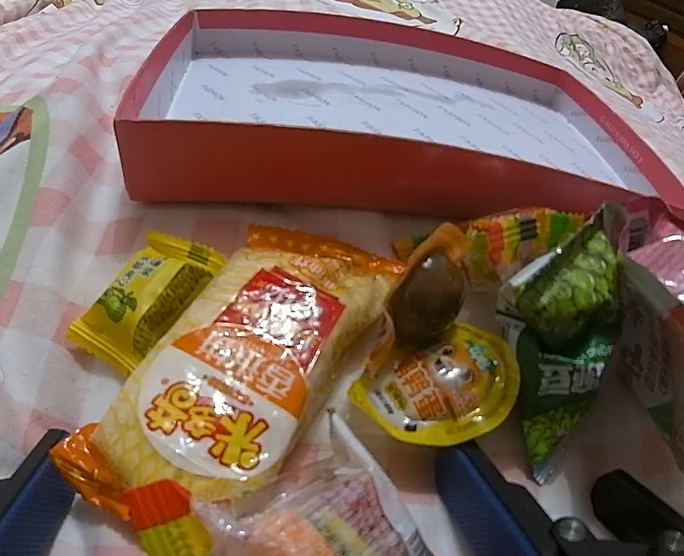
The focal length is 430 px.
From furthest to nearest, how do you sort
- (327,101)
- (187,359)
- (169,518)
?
(327,101)
(187,359)
(169,518)

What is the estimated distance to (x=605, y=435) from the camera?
113 mm

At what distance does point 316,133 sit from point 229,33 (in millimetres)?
171

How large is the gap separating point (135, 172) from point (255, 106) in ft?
0.283

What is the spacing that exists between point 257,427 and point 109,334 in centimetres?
5.0

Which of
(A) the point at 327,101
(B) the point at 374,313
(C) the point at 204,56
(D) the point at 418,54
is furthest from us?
(D) the point at 418,54

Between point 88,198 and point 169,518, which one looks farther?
point 88,198

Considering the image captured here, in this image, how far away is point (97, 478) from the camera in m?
0.071

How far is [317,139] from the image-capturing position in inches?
5.17

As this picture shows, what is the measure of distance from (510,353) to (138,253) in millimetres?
108

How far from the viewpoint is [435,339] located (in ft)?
0.360

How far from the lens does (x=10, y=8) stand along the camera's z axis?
409 millimetres

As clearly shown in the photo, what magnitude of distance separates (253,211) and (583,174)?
7.86 inches

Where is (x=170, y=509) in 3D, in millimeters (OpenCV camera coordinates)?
(-26, 37, 56)

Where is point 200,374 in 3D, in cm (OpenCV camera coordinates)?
(-3.0, 2.1, 8.5)

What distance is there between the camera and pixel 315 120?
194 millimetres

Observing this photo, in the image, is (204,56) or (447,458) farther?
(204,56)

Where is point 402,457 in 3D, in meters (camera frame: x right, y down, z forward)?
(0.016, 0.044, 0.100)

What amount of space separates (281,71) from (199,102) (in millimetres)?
66

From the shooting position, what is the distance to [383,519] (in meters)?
0.067

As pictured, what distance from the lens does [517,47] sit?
0.624 meters

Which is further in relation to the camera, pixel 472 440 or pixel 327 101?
pixel 327 101

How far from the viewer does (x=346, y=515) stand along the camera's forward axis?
6.6 cm
